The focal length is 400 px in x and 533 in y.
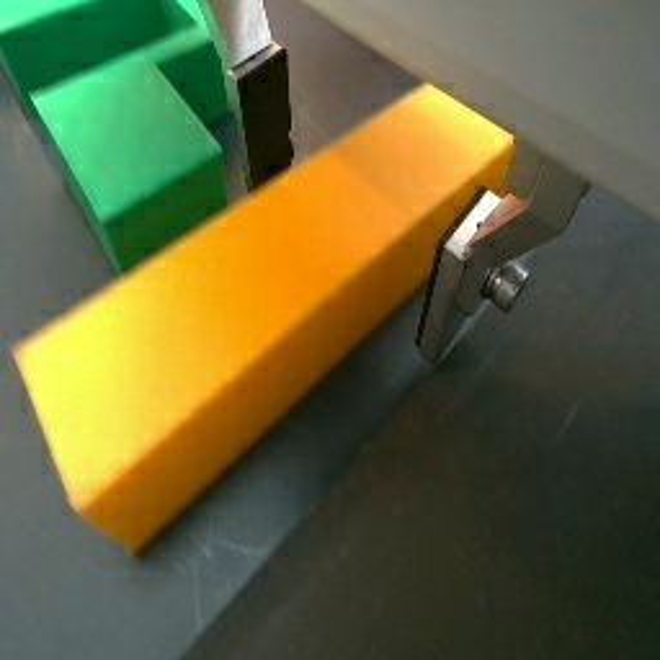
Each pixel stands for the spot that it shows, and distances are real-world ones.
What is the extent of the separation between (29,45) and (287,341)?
166 millimetres

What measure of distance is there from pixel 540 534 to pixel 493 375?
1.85 inches

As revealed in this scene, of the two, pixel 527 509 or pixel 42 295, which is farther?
pixel 42 295

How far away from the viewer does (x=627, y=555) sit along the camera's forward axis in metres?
0.06

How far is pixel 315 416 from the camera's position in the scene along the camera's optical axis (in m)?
0.14

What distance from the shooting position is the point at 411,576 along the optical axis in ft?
0.26

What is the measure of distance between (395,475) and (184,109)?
0.12m

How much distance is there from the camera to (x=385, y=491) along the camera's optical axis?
102 millimetres

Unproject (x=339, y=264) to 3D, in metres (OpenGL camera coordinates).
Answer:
(0.005, 0.014, -0.116)

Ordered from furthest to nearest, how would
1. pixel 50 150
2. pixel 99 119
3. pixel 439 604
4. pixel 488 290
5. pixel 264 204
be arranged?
pixel 50 150, pixel 99 119, pixel 264 204, pixel 488 290, pixel 439 604

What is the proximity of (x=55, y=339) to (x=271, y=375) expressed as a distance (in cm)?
5.5

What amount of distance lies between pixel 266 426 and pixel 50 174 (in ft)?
0.44

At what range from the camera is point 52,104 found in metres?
0.15

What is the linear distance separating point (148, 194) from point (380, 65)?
6.06 inches

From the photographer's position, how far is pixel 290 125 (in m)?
0.15

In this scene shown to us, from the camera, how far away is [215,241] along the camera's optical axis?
0.383 feet

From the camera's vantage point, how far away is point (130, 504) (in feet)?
0.31

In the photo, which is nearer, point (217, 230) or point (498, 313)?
point (217, 230)

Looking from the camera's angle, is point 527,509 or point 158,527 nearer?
point 527,509

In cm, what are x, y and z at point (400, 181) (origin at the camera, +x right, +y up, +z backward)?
(2.6, 3.7, -13.3)

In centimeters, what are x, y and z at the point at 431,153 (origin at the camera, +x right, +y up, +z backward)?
(3.8, 4.6, -14.0)

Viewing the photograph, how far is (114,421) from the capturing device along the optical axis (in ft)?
0.30

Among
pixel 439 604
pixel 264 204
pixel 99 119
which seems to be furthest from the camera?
pixel 99 119
